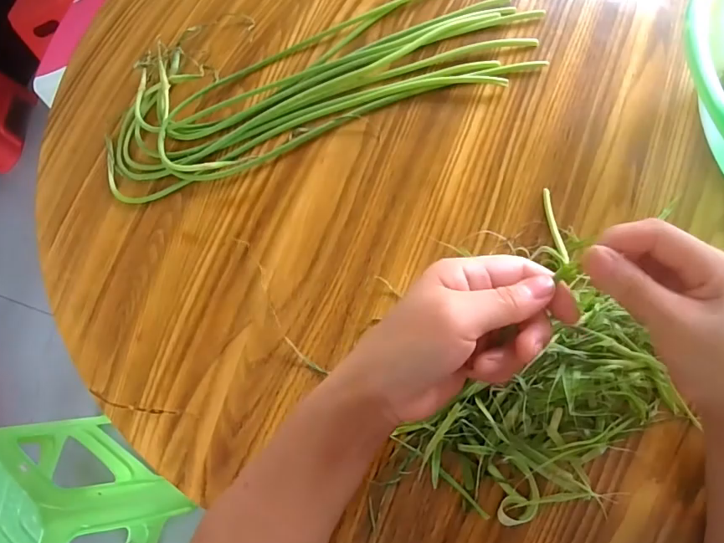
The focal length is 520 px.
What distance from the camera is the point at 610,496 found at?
0.946 ft

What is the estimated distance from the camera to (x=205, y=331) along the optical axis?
1.271 ft

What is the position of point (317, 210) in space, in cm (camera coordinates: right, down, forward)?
(-3.5, -4.7, 39.9)

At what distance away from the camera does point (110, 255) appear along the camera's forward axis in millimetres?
428

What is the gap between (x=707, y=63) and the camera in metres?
0.28

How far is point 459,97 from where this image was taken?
16.01 inches

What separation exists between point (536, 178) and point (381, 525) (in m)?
0.28

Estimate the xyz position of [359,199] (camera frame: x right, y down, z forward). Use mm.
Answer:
(-2, -55, 392)

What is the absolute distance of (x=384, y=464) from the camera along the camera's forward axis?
0.33 m

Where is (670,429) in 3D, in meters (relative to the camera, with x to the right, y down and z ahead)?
(0.209, 0.102, 0.291)

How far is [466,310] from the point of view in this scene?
0.24 m

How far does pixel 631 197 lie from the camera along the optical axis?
1.147 ft

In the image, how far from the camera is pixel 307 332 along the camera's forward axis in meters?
0.37
